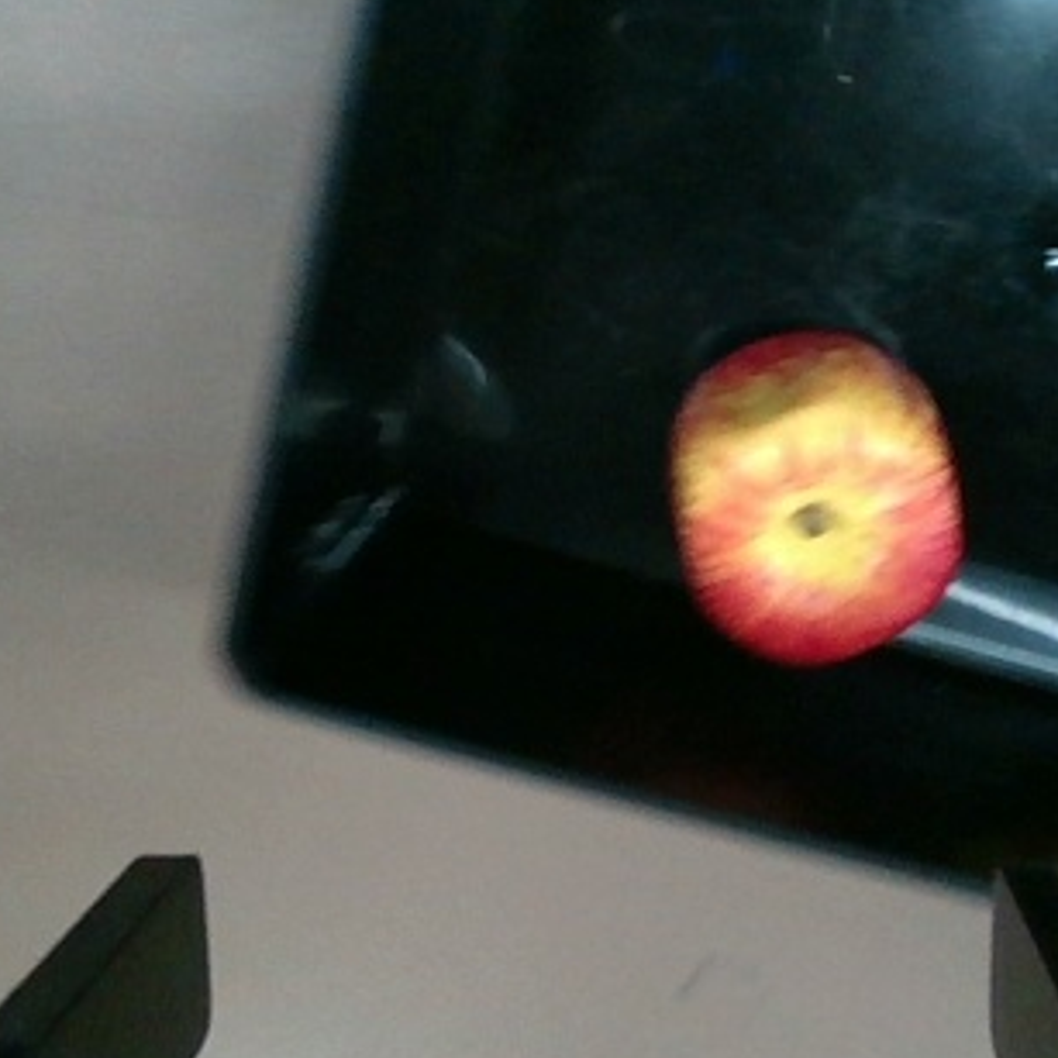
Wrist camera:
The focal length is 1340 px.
Prompt: Nudging the apple so it sits further from the image's vertical centre line means moving it which way, left or right? Answer in JSON.
Response: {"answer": "right"}

Prompt: Would pulling the apple to the left bring it closer to the centre of the photo? Answer in JSON.
Response: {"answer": "yes"}

